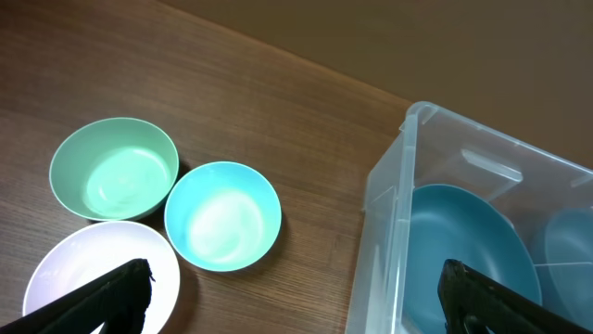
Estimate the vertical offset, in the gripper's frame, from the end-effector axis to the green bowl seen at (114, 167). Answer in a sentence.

The up/down offset of the green bowl seen at (114, 167) from the tool axis, in the gripper frame, is 0.083 meters down.

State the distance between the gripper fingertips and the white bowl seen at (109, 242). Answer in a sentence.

The white bowl seen at (109, 242) lies roughly 0.279 meters from the fingertips.

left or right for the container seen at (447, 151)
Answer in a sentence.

With respect to the fingers, the container seen at (447, 151) is located on the right.

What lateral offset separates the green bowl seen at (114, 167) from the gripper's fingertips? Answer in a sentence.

The off-center distance of the green bowl seen at (114, 167) from the gripper centerline is 0.218 meters left.

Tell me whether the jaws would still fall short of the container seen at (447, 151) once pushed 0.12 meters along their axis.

Yes.

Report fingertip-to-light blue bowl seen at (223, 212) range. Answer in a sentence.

Distance from the claw tips to the light blue bowl seen at (223, 212) is estimated at 0.281 meters.

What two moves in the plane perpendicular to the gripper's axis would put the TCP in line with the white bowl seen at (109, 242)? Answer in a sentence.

The in-plane displacement from the gripper axis to the white bowl seen at (109, 242) amounts to 0.187 meters left and 0.126 meters down.

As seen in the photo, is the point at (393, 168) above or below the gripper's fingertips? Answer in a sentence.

The point at (393, 168) appears above the gripper's fingertips in the photo.

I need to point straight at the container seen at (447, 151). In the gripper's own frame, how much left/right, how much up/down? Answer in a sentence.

To center the container seen at (447, 151) on the tool axis, the gripper moves 0.190 meters right and 0.076 meters down.

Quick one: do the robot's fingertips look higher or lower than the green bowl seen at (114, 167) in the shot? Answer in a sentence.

The robot's fingertips are lower in the shot.

